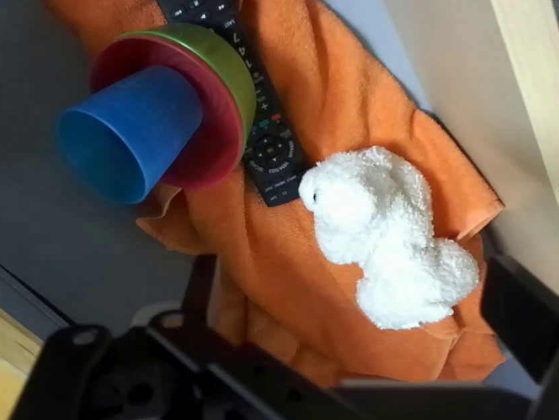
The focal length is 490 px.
Operator: Left or right: which way does the blue cup travel to reach the orange cloth at (284, 306) in this shot?
Robot: right
Operator: Is the blue cup narrow enough for the fingers, given they open to 15 centimetres? Answer yes or no.
Robot: Yes
Operator: What vertical direction in the picture is the orange cloth at (284, 306) from the red bowl at (207, 161), up or down?
Robot: down
Operator: In image coordinates, must the green bowl at (192, 37) move up or down to reach the blue cup?
Robot: down
